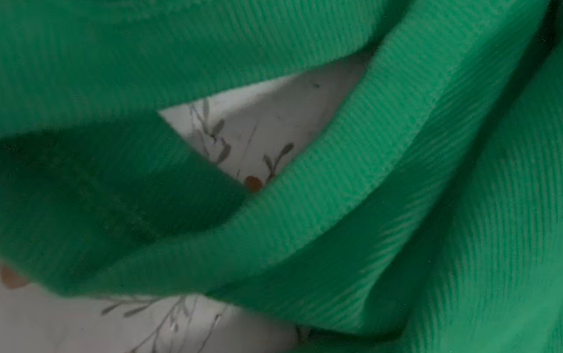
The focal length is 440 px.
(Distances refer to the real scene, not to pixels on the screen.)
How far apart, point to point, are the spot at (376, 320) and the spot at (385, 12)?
about 66 mm
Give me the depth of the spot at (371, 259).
about 103 mm
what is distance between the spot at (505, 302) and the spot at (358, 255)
about 35 mm
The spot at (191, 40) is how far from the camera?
about 87 mm
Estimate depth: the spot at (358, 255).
about 104 mm
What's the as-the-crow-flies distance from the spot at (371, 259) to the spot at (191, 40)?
about 60 mm
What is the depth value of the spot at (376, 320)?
about 106 mm
